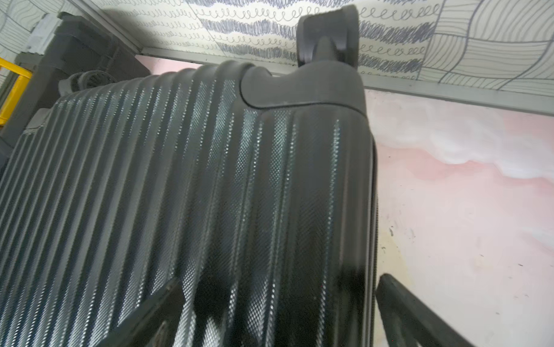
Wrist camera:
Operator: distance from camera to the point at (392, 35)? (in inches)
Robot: roughly 10.6 in
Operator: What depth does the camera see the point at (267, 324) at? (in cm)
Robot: roughly 8.4 cm
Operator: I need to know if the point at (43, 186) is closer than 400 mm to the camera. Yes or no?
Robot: yes
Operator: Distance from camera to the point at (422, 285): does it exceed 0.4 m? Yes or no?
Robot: no
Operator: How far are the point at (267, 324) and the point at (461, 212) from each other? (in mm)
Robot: roughly 284 mm
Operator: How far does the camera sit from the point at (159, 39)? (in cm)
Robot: roughly 55.0 cm
